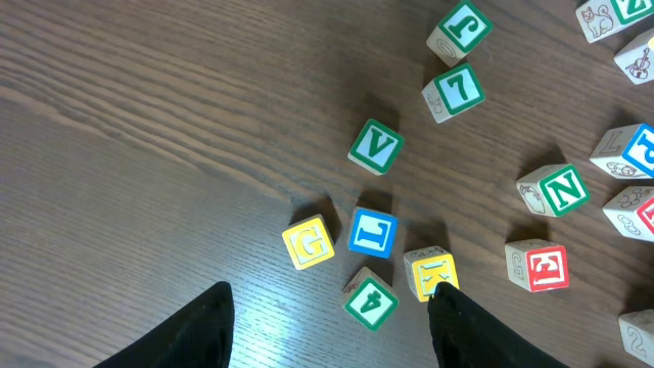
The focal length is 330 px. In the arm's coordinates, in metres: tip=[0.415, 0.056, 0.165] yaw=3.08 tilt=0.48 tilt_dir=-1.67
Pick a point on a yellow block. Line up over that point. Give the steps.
Yellow block: at (308, 239)
Spot straight below the gripper: (324, 237)
Gap right in the image ≈ -0.012 m
Gap up in the image ≈ -0.002 m
Image right, in the arm's axes = (cos(yaw), sin(yaw)) = (cos(3.08), sin(3.08)) = (-0.998, 0.062)
Image up, in the arm's axes = (-sin(yaw), cos(yaw)) = (-0.062, -0.998)
Move = gap right * image right + gap up * image up = -0.012 * (-0.998, 0.062) + (-0.002) * (-0.062, -0.998) = (0.012, 0.001) m
Target = tip + move = (0.415, 0.056) + (0.012, 0.001) = (0.427, 0.057) m
Distance to move = sqrt(0.012^2 + 0.001^2) = 0.012 m
Lined up to begin with (within 0.02 m)? 0.012 < 0.02, so yes
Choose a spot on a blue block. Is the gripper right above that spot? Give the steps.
Blue block: at (373, 230)
Spot straight below the gripper: (324, 237)
Gap right in the image ≈ 0.035 m
Gap up in the image ≈ 0.005 m
Image right, in the arm's axes = (cos(yaw), sin(yaw)) = (cos(3.08), sin(3.08)) = (-0.998, 0.062)
Image up, in the arm's axes = (-sin(yaw), cos(yaw)) = (-0.062, -0.998)
Move = gap right * image right + gap up * image up = 0.035 * (-0.998, 0.062) + 0.005 * (-0.062, -0.998) = (-0.035, -0.003) m
Target = tip + move = (0.415, 0.056) + (-0.035, -0.003) = (0.380, 0.053) m
Distance to move = sqrt((-0.035)^2 + (-0.003)^2) = 0.035 m
Lined up (within 0.02 m)? 0.035 >= 0.02, so no
